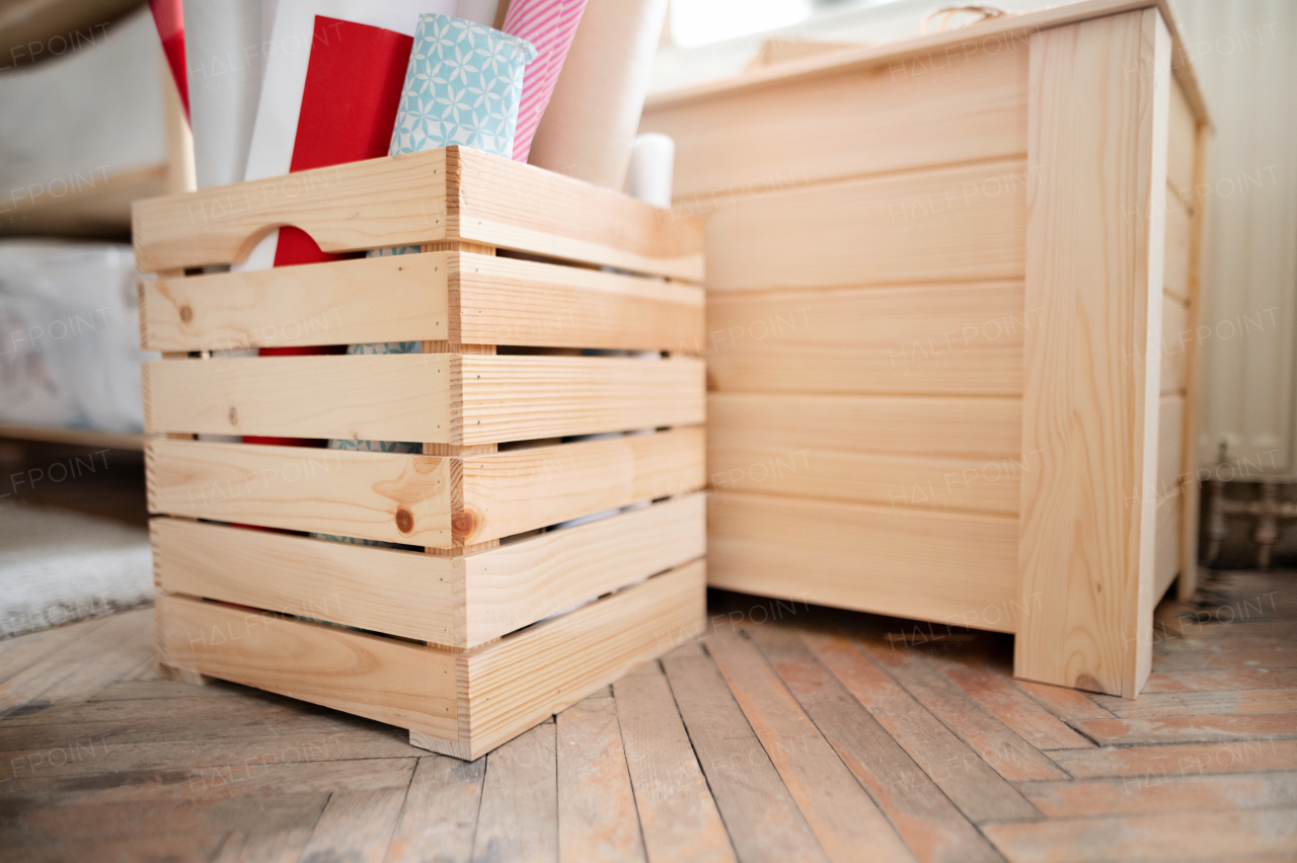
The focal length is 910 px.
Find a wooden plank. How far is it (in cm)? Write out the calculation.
Pixel: (1092, 351)
Edge pixels: (1087, 688), (1102, 19)
Apparent span = √((1102 − 1087)² + (688 − 19)²) = 669 px
Physical span ≈ 48.9 cm
Depth = focal length × physical span / apparent span = 910 × 48.9 / 669 = 66.5 cm
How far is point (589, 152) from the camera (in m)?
0.730
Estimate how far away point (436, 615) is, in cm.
56.6
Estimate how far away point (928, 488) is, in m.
0.738
